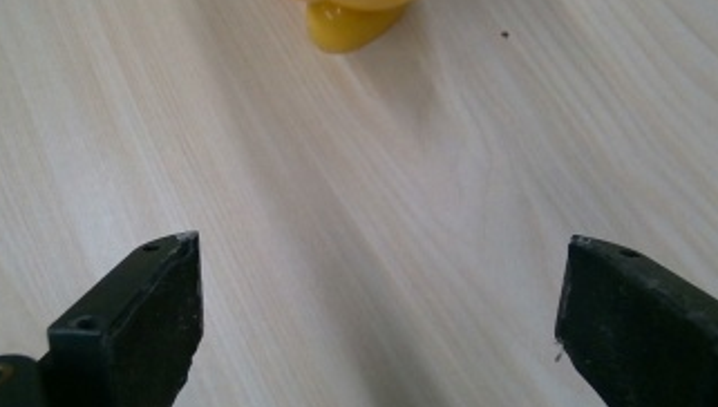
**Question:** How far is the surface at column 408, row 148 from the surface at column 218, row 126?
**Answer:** 7.4cm

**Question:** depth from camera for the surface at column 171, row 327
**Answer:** 7.9cm

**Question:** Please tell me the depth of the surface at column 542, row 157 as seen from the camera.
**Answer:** 18.6cm

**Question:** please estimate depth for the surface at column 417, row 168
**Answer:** 18.4cm

